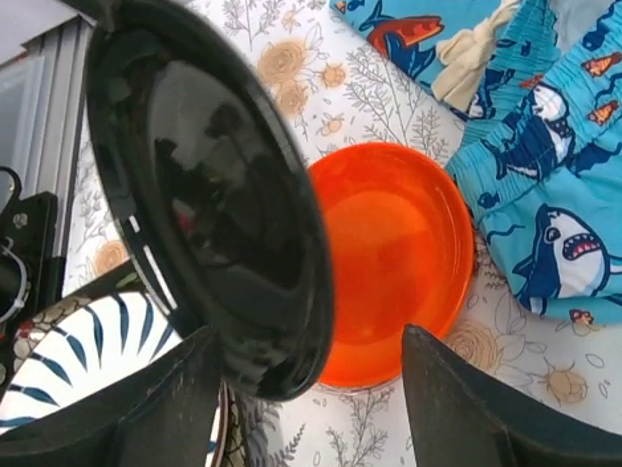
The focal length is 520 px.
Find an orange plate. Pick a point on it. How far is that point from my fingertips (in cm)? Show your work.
Where the fingertips would meet: at (311, 337), depth: about 14.9 cm
Orange plate: at (393, 210), depth: about 31.9 cm
Ahead = object depth - fingertip depth = 31.9 - 14.9 = 17.0 cm
Right of the fingertips: about 4.8 cm
Down from the fingertips: about -5.5 cm
Total distance = sqrt(ahead^2 + right^2 + down^2) = sqrt(17.0^2 + 4.8^2 + (-5.5)^2) = 18.5 cm
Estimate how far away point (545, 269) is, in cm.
25.8
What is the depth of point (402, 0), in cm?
38.0
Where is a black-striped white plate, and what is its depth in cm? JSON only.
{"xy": [110, 337], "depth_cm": 39.3}
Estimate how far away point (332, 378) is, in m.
0.31
